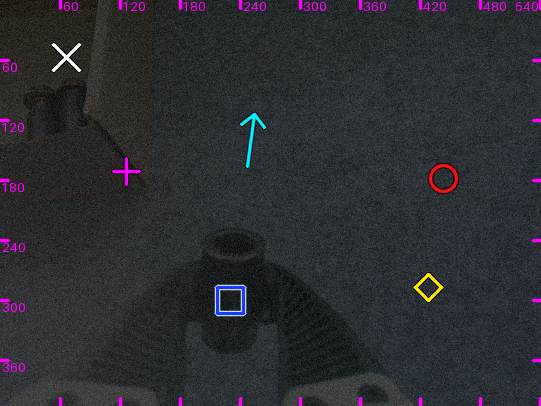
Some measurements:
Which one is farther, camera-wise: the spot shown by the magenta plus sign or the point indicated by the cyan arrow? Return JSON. {"value": "point indicated by the cyan arrow"}
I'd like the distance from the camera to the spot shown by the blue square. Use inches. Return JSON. {"value_in": 4.4}
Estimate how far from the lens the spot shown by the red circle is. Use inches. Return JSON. {"value_in": 8.1}
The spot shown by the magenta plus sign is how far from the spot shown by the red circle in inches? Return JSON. {"value_in": 6.5}
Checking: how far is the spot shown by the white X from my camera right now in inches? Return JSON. {"value_in": 10.7}
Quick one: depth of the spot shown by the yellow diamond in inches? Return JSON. {"value_in": 7.1}
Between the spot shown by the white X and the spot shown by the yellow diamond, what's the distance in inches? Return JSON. {"value_in": 10.8}
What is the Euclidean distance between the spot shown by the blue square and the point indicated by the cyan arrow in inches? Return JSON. {"value_in": 5.8}
